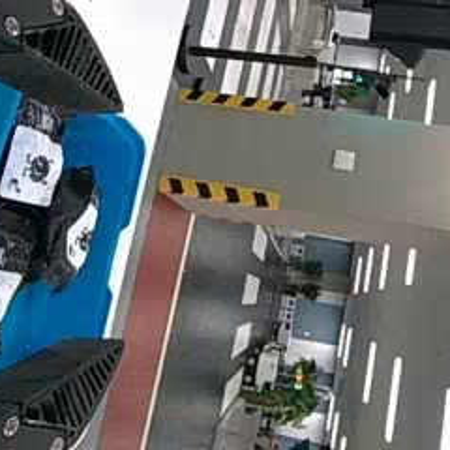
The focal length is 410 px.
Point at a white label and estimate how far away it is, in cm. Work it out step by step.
Position in the image: (34, 165)
Endpoints: (23, 201), (43, 134)
Size in the image = sqrt((43 - 23)^2 + (201 - 134)^2) = 70 px
Real size ≈ 6.4 cm
Distance from the camera = focal length * real size / size in the image = 410 * 6.4 / 70 = 37.5 cm
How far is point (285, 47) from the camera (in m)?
6.863
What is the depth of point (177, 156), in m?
2.687
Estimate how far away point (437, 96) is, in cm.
665.7
